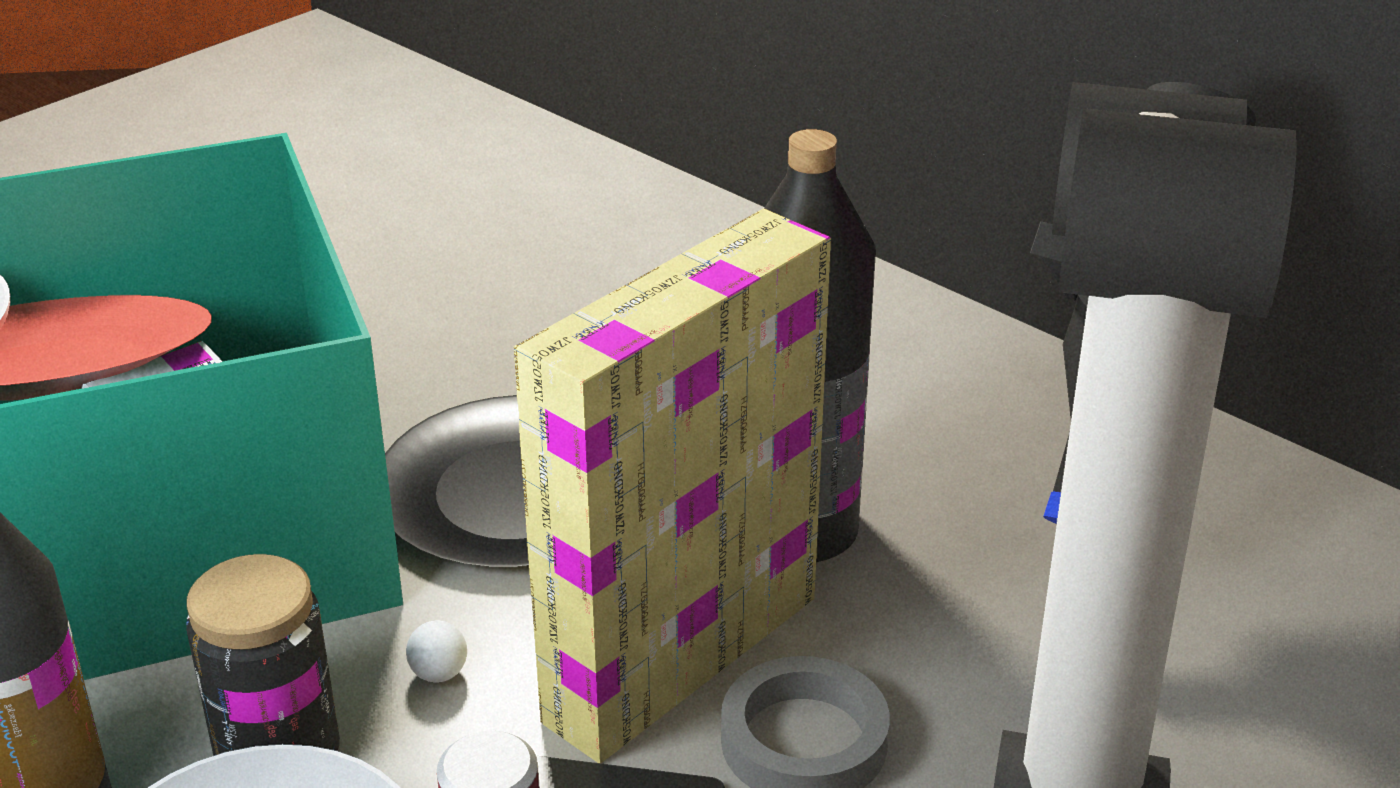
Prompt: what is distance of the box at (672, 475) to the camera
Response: ~1.076 m

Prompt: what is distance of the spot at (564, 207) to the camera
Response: ~1.728 m

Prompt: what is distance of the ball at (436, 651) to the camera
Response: ~1.178 m

